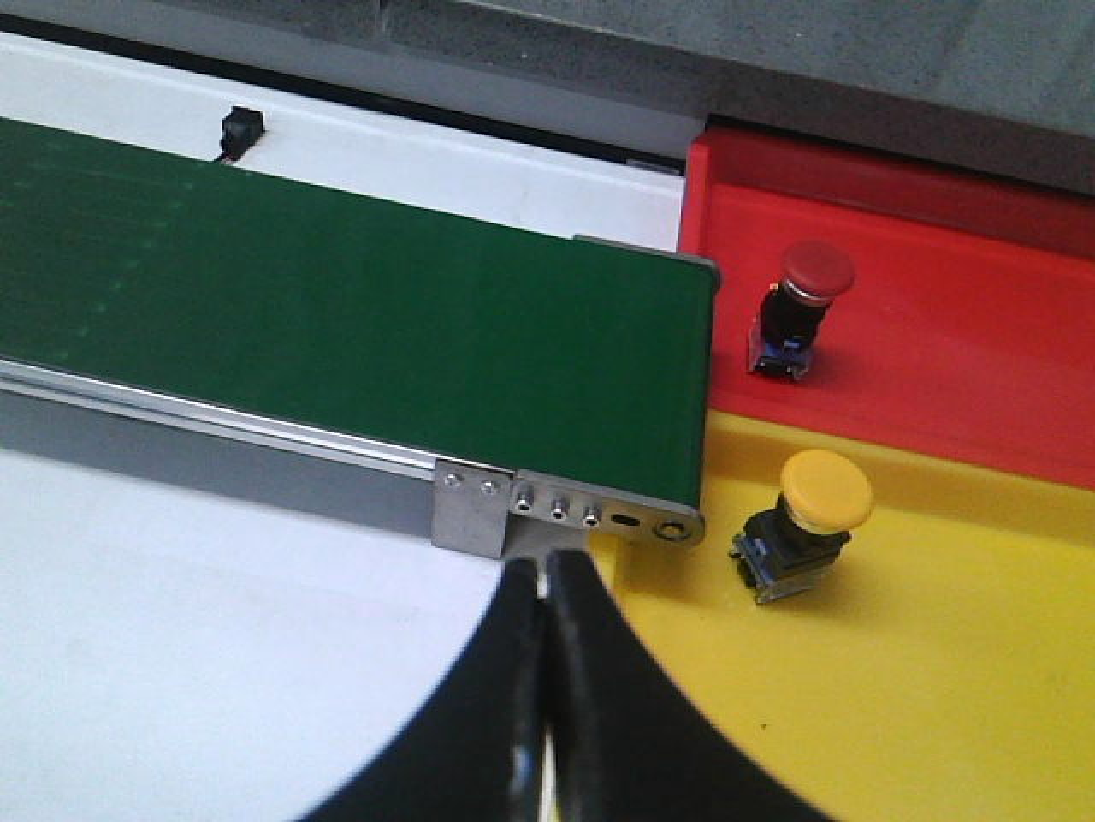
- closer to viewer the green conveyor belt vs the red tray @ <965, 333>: the green conveyor belt
